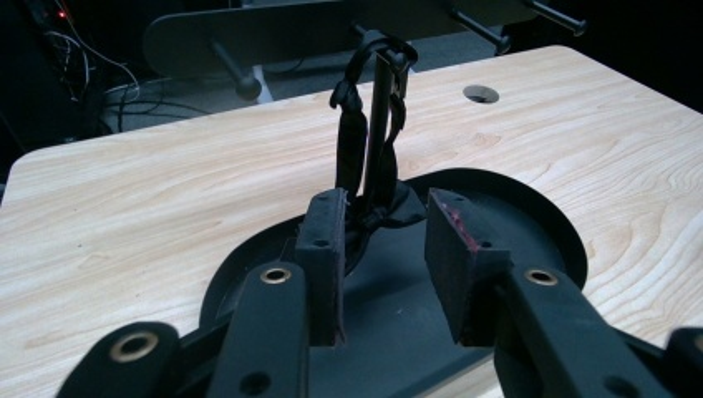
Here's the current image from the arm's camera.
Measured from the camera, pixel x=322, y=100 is 472 millimetres away.
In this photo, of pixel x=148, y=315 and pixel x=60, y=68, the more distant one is pixel x=60, y=68.
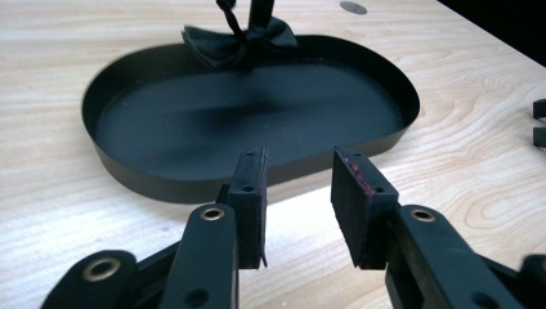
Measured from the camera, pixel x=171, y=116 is 237 millimetres away.
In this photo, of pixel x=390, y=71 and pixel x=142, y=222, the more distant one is pixel x=390, y=71.
